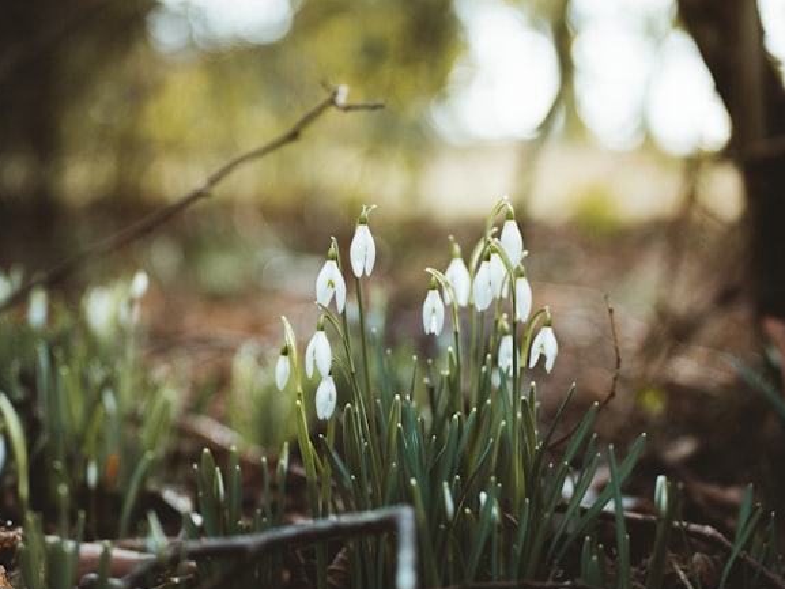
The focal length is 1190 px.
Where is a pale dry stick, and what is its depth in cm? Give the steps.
Position in the image: (304, 539)
Endpoints: (121, 565), (418, 570)
Size in pixels = √((418 − 121)² + (570 − 565)²) = 297 px
Actual size ≈ 8.5 cm
Distance from the camera = focal length × actual size ÷ size in pixels = 1190 × 8.5 ÷ 297 = 34.1 cm
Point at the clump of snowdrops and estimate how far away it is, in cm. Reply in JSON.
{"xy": [449, 456], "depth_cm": 39.9}
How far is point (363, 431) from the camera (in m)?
0.42
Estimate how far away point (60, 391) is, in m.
0.55
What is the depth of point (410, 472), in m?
0.40
